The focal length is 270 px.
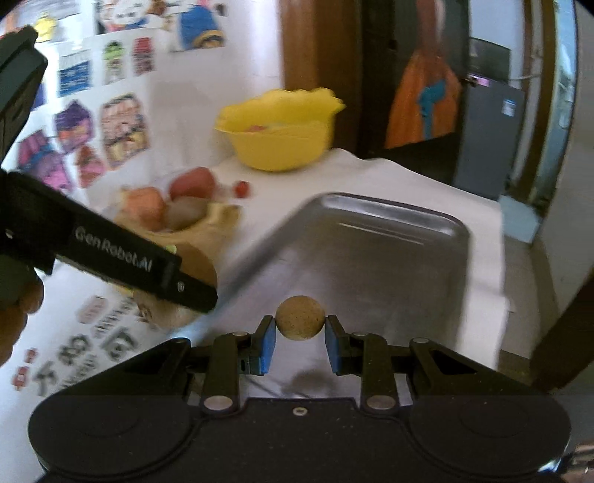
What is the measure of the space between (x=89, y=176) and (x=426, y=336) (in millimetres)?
434

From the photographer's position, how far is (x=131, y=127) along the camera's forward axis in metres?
0.321

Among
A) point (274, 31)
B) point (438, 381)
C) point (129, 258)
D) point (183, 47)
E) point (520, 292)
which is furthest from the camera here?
point (520, 292)

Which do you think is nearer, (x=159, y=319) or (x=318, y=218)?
(x=159, y=319)

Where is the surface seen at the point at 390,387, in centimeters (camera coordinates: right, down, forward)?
(2.3, 3.3, 6.2)

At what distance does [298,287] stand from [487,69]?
2.126 metres

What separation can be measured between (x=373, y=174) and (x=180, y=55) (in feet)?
1.256

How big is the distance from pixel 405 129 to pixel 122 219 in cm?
86.4

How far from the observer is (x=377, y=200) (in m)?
0.333

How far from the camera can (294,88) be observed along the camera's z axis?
0.483 m

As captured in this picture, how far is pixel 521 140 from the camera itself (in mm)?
1497

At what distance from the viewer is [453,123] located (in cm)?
103.2

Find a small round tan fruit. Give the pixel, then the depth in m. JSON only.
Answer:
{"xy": [300, 322], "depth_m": 0.142}

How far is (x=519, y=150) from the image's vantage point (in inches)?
61.16

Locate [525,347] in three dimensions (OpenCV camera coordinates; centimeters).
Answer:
(87.7, 35.5, 77.1)

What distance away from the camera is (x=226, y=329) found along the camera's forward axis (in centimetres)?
21.6

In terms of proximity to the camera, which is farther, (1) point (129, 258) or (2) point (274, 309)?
(2) point (274, 309)

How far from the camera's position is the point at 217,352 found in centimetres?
8.0
